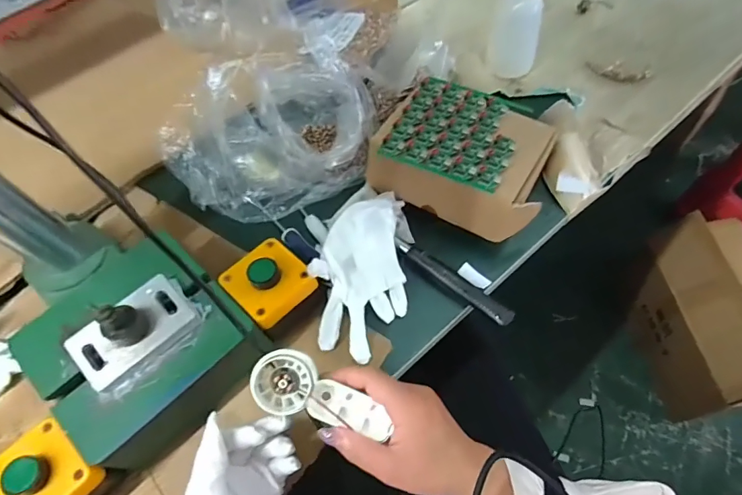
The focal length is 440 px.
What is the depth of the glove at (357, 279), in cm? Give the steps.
Endpoints: (354, 202), (362, 365)
Actual size ≈ 16.6 cm
Size in pixels = √((362 - 354)² + (365 - 202)²) = 163 px
Depth = focal length · actual size / size in pixels = 440 · 16.6 / 163 = 44.8 cm
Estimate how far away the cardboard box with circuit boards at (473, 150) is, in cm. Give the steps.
Endpoints: (371, 137), (539, 211)
Actual size ≈ 20.0 cm
Size in pixels = √((539 - 371)² + (211 - 137)²) = 184 px
Depth = focal length · actual size / size in pixels = 440 · 20.0 / 184 = 47.8 cm
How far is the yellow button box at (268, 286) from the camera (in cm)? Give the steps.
Endpoints: (241, 309), (297, 258)
Actual size ≈ 7.4 cm
Size in pixels = √((297 - 241)² + (309 - 258)²) = 76 px
Depth = focal length · actual size / size in pixels = 440 · 7.4 / 76 = 42.8 cm
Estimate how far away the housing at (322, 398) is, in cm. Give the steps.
Endpoints: (249, 384), (391, 420)
Actual size ≈ 11.3 cm
Size in pixels = √((391 - 249)² + (420 - 384)²) = 146 px
Depth = focal length · actual size / size in pixels = 440 · 11.3 / 146 = 34.1 cm
